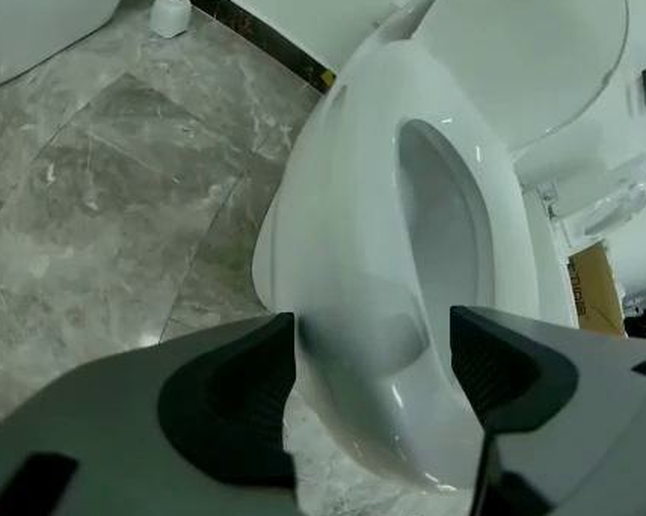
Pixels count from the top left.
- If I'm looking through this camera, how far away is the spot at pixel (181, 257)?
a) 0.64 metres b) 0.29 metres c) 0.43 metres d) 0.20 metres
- c
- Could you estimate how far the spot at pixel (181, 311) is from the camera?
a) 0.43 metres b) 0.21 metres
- a
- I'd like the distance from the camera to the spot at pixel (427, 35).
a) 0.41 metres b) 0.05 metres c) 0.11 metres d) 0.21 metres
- d
